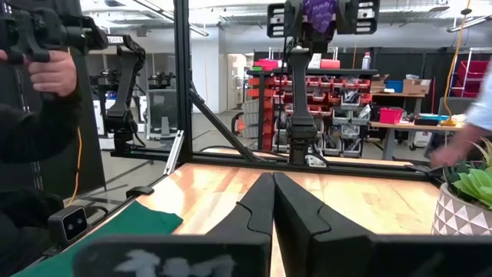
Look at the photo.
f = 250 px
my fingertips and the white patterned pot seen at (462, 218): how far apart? About 31.8 cm straight-line.
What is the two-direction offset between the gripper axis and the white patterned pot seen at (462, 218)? Shift 24.6 cm to the right and 13.7 cm down.
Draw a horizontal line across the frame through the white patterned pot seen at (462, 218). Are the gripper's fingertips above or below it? In the frame, the gripper's fingertips are above the white patterned pot seen at (462, 218).
